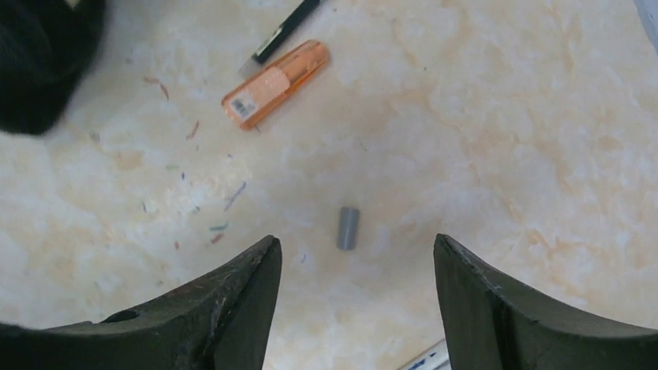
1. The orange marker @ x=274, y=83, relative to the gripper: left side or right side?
left
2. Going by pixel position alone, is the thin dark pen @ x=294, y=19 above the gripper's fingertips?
yes
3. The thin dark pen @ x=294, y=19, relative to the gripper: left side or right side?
left
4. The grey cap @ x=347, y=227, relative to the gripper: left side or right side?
left
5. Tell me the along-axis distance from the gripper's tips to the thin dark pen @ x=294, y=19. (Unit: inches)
7.8 inches
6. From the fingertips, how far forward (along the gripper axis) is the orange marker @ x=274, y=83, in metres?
0.153 metres
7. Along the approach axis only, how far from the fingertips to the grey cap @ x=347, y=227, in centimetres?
8.4 centimetres
